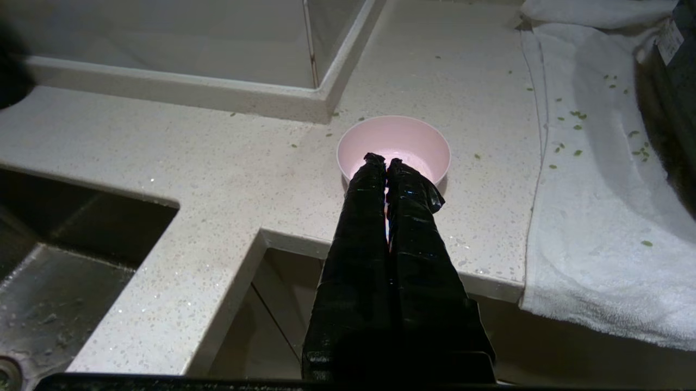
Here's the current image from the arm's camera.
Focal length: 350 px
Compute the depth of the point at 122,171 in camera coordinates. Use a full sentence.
Seen from the camera, the point at 122,171 lies at a depth of 46.4 centimetres.
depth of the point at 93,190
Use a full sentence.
In this image, the depth of the point at 93,190 is roughly 47.0 centimetres.
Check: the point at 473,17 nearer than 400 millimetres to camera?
no
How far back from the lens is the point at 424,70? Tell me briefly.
The point at 424,70 is at a depth of 57.2 centimetres.
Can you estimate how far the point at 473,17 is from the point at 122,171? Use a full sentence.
A straight line from the point at 122,171 to the point at 473,17 would be 64.5 centimetres long.
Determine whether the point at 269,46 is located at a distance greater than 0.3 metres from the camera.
yes
